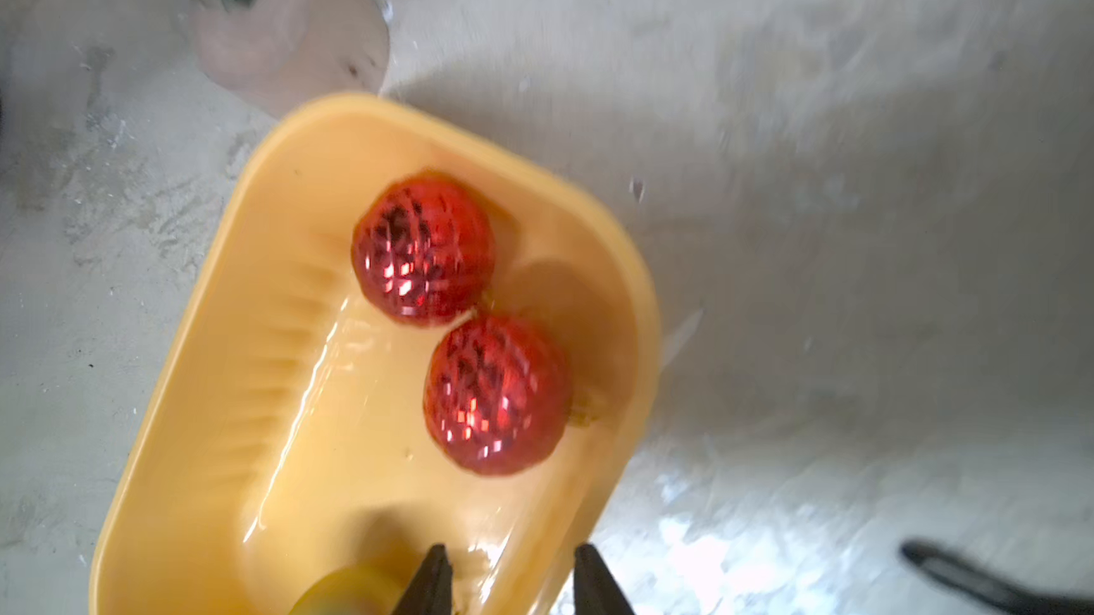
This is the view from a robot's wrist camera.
Input: In the real world, how wide is the glittery faceted red ball bauble located at (x=421, y=238)? Give it in inches.
Output: 2 inches
Input: Depth estimate for the glittery faceted red ball bauble located at (x=421, y=238), please.
(A) 2 inches
(B) 6 inches
(C) 3 inches
(D) 4 inches
Output: (B) 6 inches
